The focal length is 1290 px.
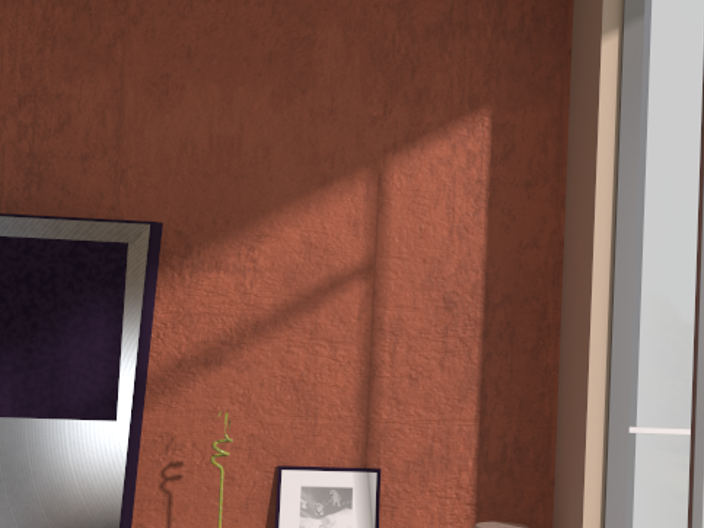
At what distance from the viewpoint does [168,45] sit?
589 centimetres

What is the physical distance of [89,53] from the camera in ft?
19.3

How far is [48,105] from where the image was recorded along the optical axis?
5.84 metres

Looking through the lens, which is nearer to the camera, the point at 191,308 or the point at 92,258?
the point at 92,258

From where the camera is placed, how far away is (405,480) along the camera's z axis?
585 cm

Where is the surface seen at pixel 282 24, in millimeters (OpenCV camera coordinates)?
(-314, -1089, 5919)

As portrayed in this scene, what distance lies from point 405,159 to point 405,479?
1.45m

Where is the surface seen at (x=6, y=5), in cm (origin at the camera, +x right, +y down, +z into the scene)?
(-152, -114, 586)

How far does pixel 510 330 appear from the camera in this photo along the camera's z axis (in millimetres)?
5912

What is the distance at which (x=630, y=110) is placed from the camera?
5.37 m

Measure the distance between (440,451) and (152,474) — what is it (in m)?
1.28

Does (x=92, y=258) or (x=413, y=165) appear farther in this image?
(x=413, y=165)

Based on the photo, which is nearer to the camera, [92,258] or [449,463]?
[92,258]

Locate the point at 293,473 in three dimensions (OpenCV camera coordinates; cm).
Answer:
(-26, 93, 581)

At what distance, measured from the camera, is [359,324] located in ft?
19.3

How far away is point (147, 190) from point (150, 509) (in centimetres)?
141

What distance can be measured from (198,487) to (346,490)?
2.13 feet

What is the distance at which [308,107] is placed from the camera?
5907 millimetres

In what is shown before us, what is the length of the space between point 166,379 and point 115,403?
1.57 feet

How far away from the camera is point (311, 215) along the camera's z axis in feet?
19.3

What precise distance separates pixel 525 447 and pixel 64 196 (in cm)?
235
